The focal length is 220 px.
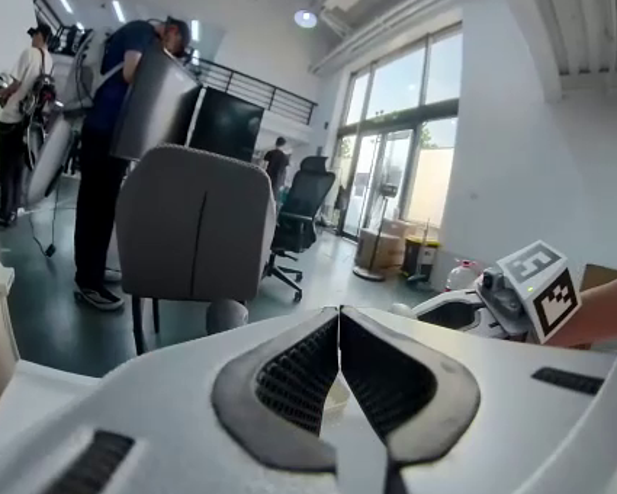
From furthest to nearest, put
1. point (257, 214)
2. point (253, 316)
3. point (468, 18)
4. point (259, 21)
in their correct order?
point (259, 21)
point (468, 18)
point (253, 316)
point (257, 214)

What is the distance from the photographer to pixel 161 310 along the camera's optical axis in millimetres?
1159

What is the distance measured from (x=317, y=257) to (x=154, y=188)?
98.80 inches

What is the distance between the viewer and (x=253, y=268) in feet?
2.08

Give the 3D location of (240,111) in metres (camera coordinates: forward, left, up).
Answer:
(1.022, 0.388, 0.714)

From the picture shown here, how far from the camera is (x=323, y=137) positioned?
5.08 metres

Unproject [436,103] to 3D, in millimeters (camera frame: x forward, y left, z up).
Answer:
(2675, -2049, 2238)

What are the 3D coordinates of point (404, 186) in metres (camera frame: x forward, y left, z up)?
(3.352, -1.603, 0.974)

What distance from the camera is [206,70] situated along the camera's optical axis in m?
4.30

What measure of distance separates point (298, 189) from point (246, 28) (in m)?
5.90

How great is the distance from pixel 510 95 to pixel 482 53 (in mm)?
862

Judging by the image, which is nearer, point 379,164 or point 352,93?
point 379,164

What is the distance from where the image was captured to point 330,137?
4.91 meters

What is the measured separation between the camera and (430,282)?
8.592 feet

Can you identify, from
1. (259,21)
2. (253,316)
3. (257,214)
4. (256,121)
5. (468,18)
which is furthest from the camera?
(259,21)

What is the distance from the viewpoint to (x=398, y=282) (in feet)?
8.27

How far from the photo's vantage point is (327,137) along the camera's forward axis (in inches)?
194.30

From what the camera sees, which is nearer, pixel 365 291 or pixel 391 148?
pixel 365 291

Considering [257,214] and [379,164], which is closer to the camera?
[257,214]

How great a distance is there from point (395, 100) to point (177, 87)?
13.720 feet

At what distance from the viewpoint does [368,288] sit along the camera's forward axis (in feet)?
7.18

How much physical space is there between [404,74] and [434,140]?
5.817ft

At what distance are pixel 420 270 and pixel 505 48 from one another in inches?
124.70
